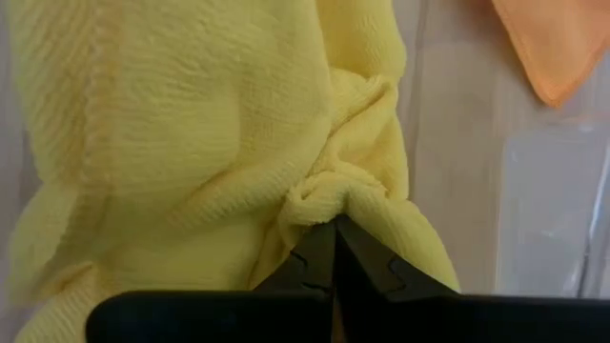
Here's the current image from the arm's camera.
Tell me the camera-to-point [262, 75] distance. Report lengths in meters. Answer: Around 0.10 m
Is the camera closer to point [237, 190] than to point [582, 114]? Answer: Yes
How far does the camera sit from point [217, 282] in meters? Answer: Around 0.11 m
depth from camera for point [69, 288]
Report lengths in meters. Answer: Around 0.10 m
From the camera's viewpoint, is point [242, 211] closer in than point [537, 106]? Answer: Yes
